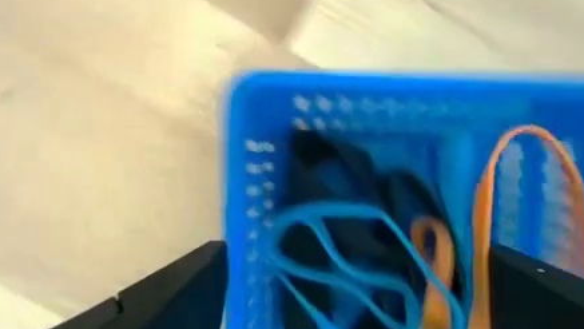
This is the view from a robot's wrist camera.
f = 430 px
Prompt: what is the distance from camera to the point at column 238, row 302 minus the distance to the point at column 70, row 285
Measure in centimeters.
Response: -5.8 cm.

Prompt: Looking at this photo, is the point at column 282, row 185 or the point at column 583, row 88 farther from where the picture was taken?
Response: The point at column 282, row 185.

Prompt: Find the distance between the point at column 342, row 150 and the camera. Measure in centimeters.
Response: 16.3 cm.

